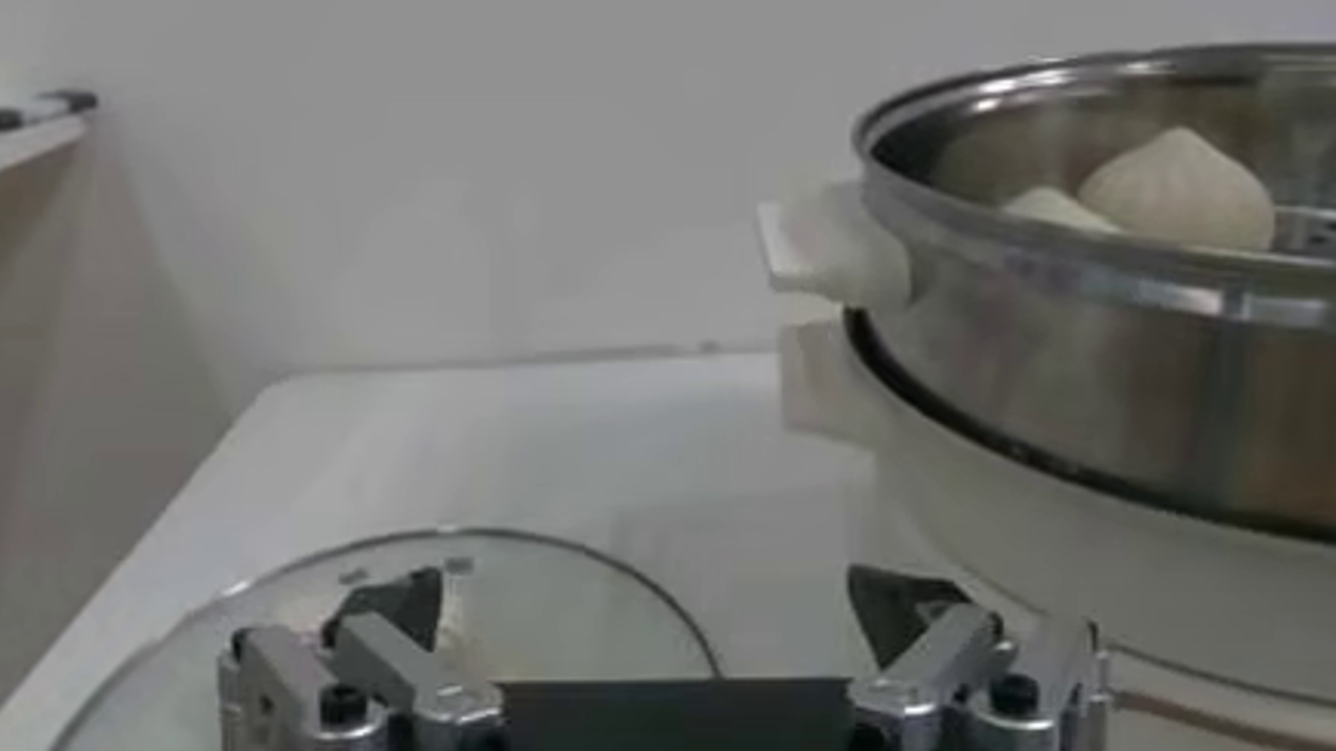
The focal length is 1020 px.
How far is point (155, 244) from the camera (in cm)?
72.9
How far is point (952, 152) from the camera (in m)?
0.430
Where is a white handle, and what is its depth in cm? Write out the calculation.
Pixel: (835, 257)
Edges: (764, 262), (898, 241)
Apparent size = √((898 − 764)² + (262 − 241)²) = 136 px
Actual size ≈ 4.4 cm
Depth = focal length × actual size / apparent size = 1020 × 4.4 / 136 = 33.0 cm
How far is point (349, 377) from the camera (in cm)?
74.6
